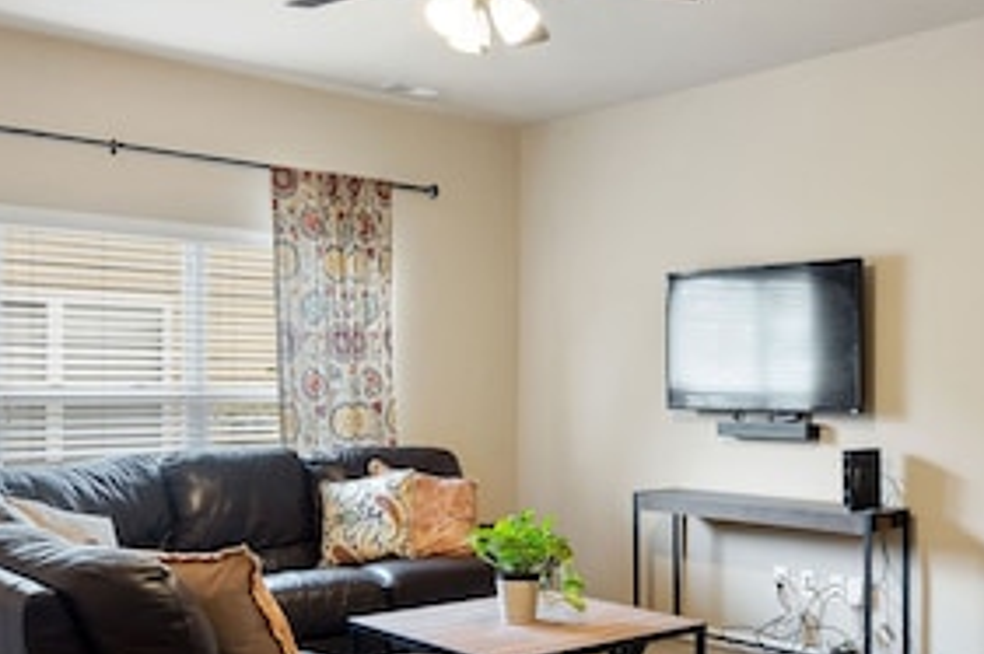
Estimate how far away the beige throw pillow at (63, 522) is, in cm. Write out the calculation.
Edges: (8, 505), (116, 531)
Real size: about 37.5 cm
Size in pixels = sqrt((116 - 8)^2 + (531 - 505)^2) = 111 px
Focal length: about 1190 px
Distance from the camera = focal length * real size / size in pixels = 1190 * 37.5 / 111 = 402.0 cm
